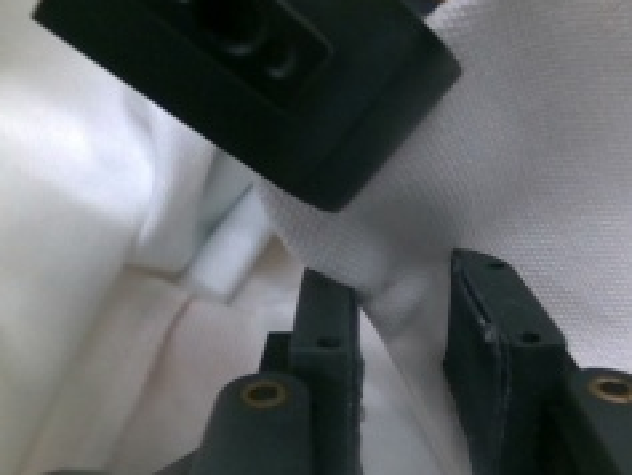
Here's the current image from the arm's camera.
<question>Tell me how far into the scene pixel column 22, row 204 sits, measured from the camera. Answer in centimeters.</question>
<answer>That's 13.8 centimeters.</answer>
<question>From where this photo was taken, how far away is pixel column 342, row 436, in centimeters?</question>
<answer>Close to 7.2 centimeters.</answer>
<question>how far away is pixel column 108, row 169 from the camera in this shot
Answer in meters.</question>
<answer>It's 0.144 meters away.</answer>
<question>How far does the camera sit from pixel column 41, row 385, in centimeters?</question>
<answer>Roughly 12.7 centimeters.</answer>
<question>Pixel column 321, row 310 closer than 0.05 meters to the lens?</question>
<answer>no</answer>
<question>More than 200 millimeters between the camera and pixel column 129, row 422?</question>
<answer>no</answer>
